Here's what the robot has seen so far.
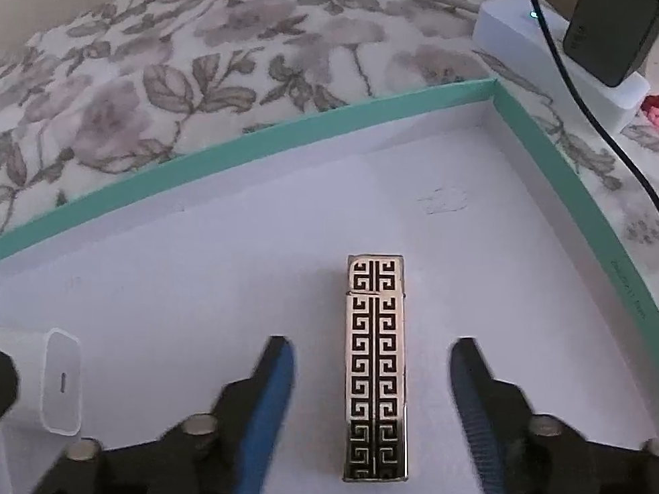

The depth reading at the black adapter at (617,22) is 15.7 cm.
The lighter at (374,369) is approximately 1.9 cm in width.
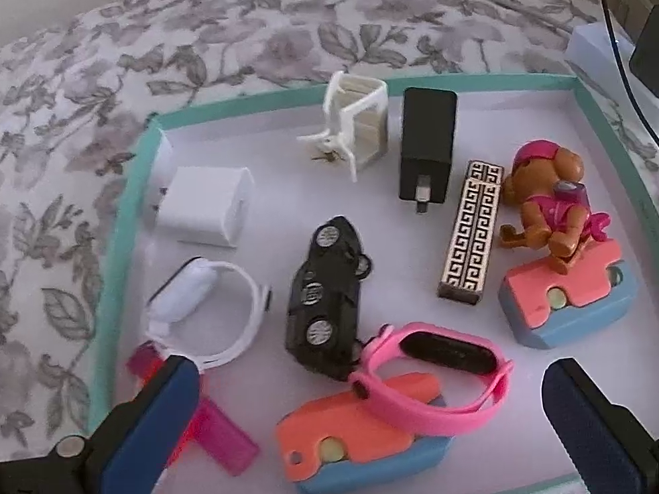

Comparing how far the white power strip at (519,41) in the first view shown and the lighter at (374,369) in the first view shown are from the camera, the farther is the white power strip.
